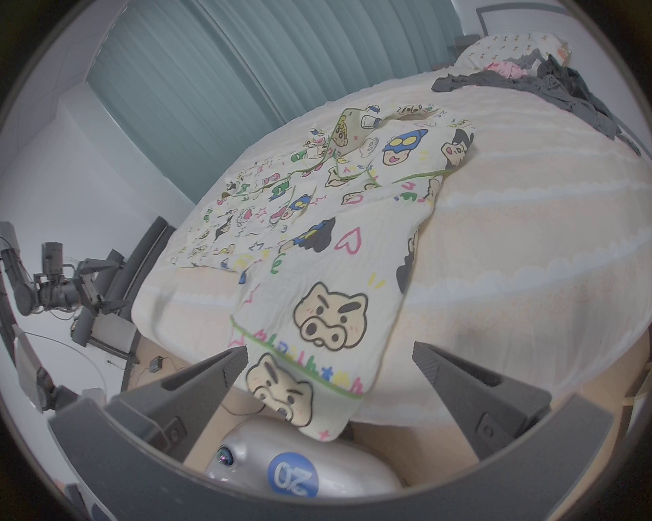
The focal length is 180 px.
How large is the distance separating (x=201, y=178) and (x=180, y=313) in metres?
2.217

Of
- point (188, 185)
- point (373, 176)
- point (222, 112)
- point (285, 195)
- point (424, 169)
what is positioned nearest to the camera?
point (424, 169)

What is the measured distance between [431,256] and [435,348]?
0.208 ft

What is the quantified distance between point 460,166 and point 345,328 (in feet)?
0.651

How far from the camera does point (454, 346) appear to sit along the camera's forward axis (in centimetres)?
7.6

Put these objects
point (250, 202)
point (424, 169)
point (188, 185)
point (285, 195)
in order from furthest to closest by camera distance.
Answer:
point (188, 185)
point (250, 202)
point (285, 195)
point (424, 169)

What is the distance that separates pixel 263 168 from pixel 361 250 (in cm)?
42.4

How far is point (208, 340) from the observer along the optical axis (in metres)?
0.173

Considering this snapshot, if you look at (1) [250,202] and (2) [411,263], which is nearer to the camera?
(2) [411,263]

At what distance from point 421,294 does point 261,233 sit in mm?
200

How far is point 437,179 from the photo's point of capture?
135mm

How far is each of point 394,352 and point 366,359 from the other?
0.64 inches

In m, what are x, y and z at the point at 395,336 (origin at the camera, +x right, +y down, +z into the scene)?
(0.041, 0.045, 0.094)

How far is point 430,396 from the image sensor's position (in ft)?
0.226

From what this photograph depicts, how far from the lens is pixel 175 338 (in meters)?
0.212

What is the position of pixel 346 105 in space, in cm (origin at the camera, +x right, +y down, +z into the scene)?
(8.5, -63.2, 56.8)

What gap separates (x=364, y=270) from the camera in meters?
0.116

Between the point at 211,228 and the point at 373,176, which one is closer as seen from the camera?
the point at 373,176

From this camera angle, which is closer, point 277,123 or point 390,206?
point 390,206

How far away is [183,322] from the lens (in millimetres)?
218

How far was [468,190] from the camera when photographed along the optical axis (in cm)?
12.5

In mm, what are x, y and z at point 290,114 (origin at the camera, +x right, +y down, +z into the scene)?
(-297, -1245, 1215)

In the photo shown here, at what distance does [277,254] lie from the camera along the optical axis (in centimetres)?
16.6
